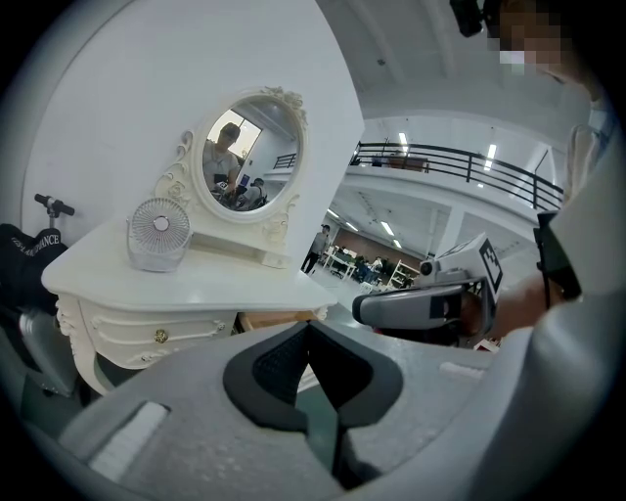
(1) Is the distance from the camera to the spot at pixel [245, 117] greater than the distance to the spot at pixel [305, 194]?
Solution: No.
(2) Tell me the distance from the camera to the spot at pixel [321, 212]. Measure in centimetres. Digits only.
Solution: 104.5
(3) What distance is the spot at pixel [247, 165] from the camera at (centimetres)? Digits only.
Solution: 61.3
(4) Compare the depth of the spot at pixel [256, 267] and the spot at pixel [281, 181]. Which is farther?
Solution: spot at pixel [281, 181]
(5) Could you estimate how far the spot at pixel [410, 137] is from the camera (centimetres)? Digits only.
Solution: 339.6
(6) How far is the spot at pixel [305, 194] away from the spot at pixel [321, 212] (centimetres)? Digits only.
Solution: 23.0
